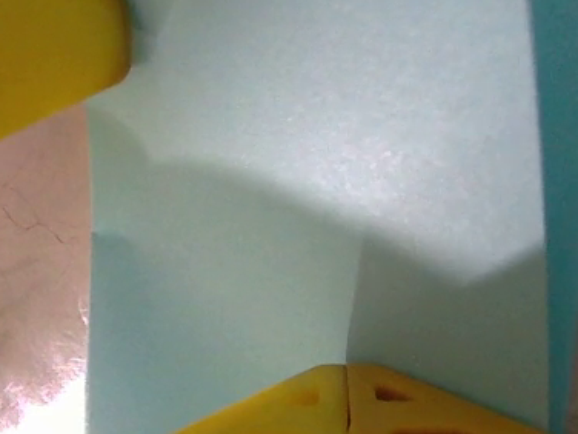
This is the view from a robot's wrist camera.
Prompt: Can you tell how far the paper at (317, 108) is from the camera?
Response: 8.1 cm

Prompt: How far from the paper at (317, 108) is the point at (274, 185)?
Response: 1.6 cm

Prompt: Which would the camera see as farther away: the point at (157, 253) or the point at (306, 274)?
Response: the point at (157, 253)

